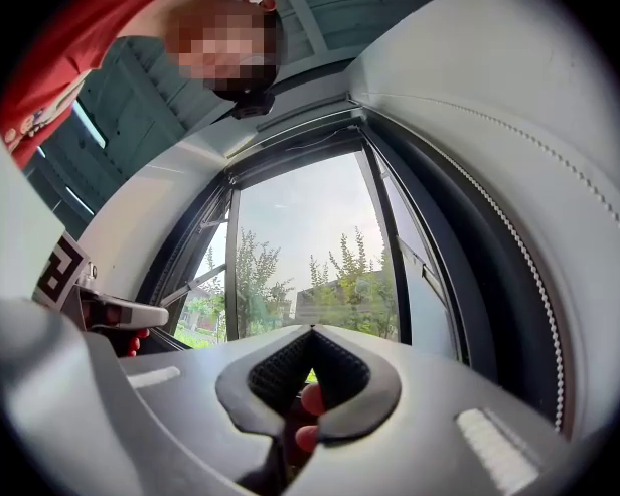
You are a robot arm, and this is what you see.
distance camera to the spot at pixel <434, 155> - 17.5 cm
deeper object, the spot at pixel <300, 302> vs the housing at <294, 118> - the housing at <294, 118>
true distance the housing at <294, 118> to the spot at pixel <181, 193> - 97.9 cm
